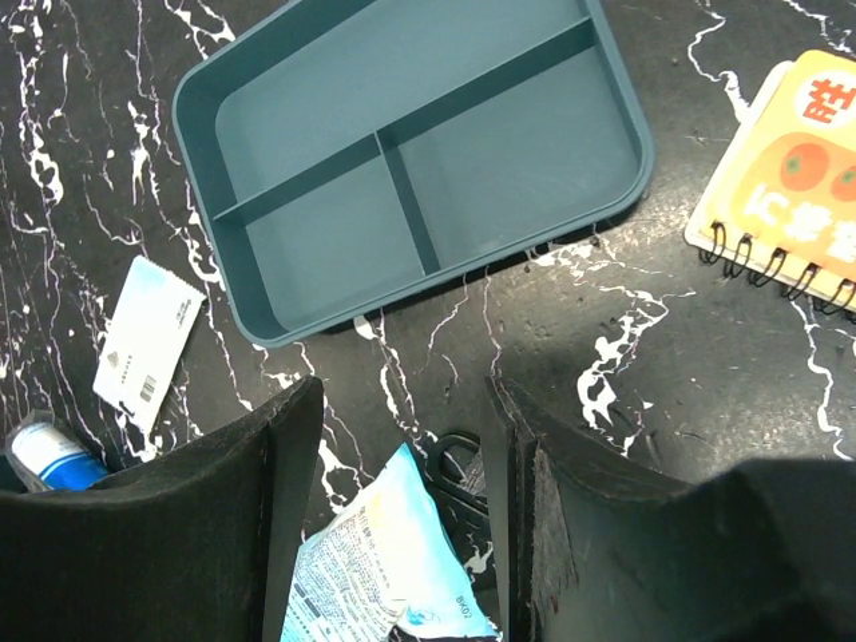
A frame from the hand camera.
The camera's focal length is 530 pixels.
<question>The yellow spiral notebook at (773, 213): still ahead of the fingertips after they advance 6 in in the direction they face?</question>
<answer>Nope.</answer>
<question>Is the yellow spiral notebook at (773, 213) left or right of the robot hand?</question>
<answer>Right, no doubt.</answer>
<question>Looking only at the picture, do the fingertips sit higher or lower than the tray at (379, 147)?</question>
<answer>The fingertips are lower in the picture.</answer>
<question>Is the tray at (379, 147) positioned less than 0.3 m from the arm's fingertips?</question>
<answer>Yep.</answer>
